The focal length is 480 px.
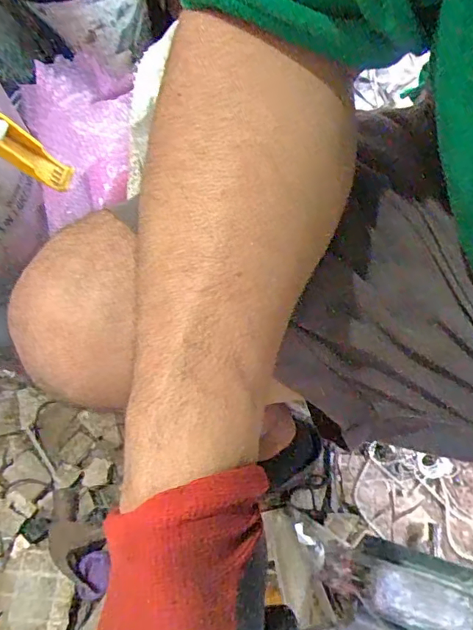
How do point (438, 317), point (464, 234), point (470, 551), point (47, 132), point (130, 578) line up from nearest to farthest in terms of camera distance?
point (130, 578)
point (464, 234)
point (438, 317)
point (47, 132)
point (470, 551)

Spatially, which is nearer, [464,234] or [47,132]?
[464,234]

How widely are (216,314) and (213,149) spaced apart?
72mm

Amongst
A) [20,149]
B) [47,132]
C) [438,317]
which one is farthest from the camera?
[47,132]

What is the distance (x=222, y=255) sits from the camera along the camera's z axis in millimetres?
200

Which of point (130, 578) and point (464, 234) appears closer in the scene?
point (130, 578)

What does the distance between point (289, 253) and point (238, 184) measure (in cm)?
3.9

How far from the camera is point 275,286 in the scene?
210 millimetres

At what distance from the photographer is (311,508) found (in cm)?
67.9

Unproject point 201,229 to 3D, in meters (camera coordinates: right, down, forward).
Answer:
(-0.015, -0.036, 0.203)

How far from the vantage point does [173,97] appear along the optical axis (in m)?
0.217

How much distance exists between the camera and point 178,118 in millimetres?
214

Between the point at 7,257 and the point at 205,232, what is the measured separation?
0.522m

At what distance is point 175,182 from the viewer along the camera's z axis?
21.2cm

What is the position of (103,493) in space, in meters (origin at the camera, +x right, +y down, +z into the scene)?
(-0.186, 0.250, 0.680)

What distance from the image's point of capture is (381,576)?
405mm

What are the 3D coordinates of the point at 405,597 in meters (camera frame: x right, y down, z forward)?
(0.139, 0.231, 0.391)

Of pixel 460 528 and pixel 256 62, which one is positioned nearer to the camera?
pixel 256 62

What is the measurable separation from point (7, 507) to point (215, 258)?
2.108 feet

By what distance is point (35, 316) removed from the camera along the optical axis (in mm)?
252

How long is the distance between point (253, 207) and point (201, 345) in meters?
0.064

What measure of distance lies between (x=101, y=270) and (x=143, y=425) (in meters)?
0.099

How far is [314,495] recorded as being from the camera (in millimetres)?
686
